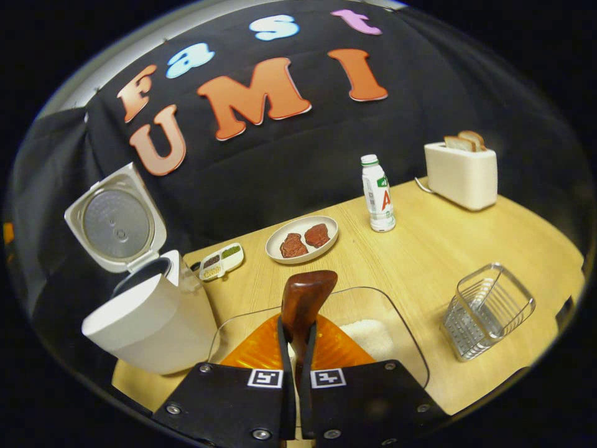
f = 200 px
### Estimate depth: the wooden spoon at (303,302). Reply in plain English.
Measured from the camera, the wooden spoon at (303,302) is 4.1 in away.

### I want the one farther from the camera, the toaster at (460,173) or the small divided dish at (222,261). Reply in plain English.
As for the toaster at (460,173) and the small divided dish at (222,261), the farther away is the small divided dish.

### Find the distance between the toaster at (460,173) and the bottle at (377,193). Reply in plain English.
A string stretched from the toaster at (460,173) to the bottle at (377,193) would measure 9.1 in.

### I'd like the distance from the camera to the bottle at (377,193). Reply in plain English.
The bottle at (377,193) appears at a camera distance of 16.4 in.

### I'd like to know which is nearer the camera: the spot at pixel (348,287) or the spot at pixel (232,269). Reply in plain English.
Of the spot at pixel (348,287) and the spot at pixel (232,269), the lower depth value goes to the spot at pixel (348,287).

